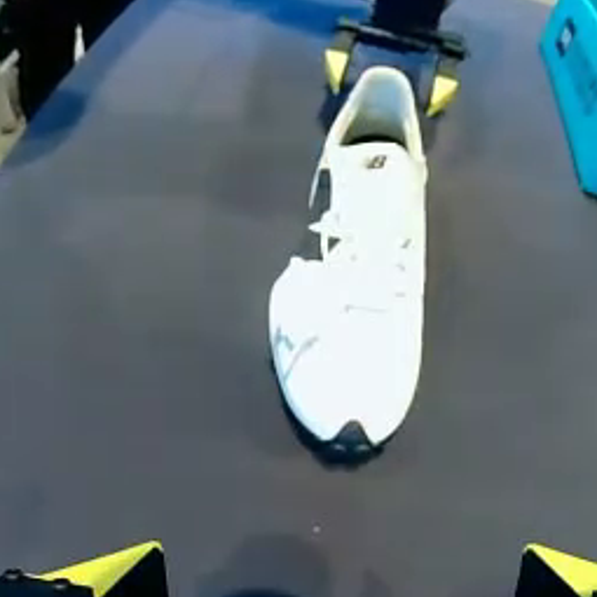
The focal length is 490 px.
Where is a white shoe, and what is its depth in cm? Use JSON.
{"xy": [350, 296], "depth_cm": 30.3}
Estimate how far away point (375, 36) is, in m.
0.415
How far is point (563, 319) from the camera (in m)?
0.409
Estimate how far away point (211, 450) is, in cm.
33.1
